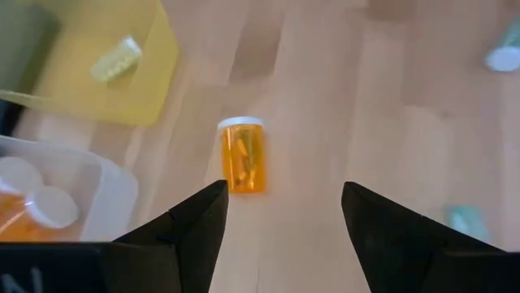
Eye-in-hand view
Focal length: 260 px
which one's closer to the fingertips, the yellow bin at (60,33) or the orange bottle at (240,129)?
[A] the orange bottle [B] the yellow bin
[A]

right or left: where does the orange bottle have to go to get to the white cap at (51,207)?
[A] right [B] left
[B]

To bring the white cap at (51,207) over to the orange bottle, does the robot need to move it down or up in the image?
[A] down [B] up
[B]

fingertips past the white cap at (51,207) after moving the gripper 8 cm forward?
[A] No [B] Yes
[A]

